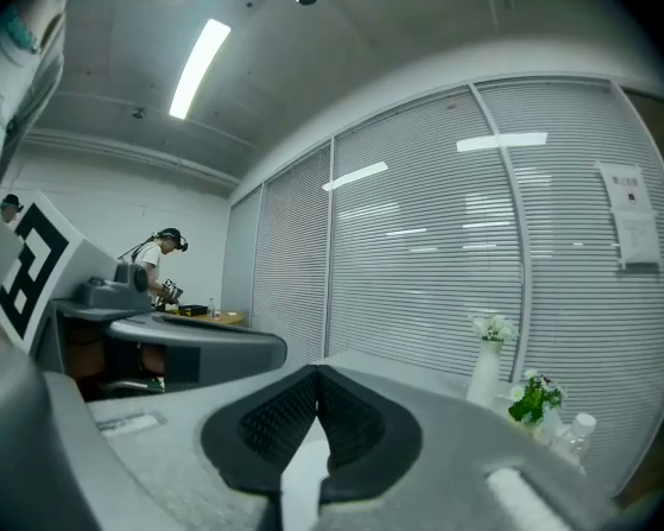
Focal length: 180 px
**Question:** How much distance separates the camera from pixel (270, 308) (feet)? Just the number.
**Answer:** 5.4

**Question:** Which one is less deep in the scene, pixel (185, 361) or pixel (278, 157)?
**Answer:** pixel (185, 361)

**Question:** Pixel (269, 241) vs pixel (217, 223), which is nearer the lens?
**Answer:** pixel (269, 241)

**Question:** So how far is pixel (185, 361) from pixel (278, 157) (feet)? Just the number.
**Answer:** 7.9

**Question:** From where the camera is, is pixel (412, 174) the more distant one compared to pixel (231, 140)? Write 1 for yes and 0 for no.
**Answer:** 0

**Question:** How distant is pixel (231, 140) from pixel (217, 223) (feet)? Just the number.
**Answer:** 4.7

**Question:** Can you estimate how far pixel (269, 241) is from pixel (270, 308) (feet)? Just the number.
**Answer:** 2.3

